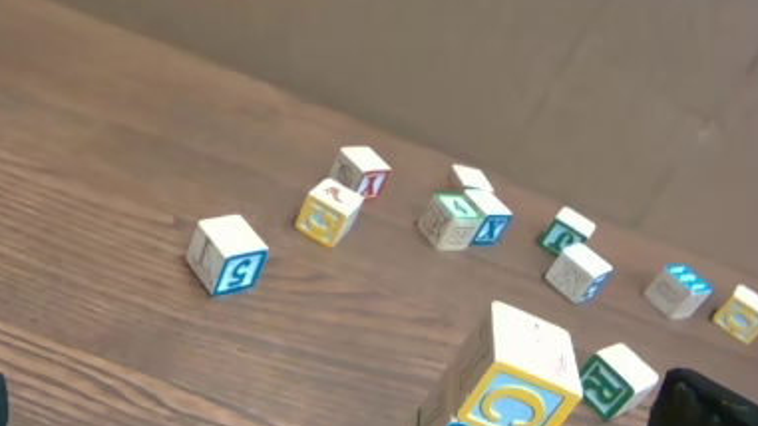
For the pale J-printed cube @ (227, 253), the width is 1.5 in.
